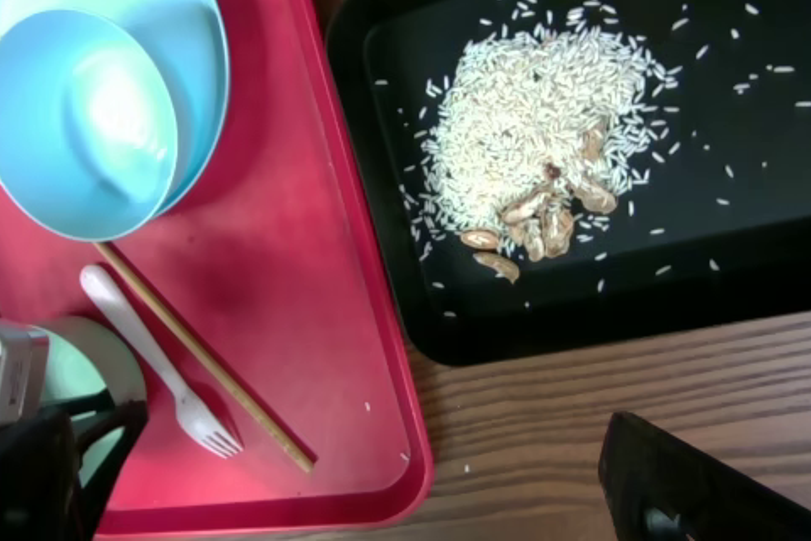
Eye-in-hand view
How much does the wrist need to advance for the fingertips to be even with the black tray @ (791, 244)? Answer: Around 16.4 cm
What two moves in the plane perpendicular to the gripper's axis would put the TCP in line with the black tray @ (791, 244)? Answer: 21.6 cm to the right and 4.0 cm down
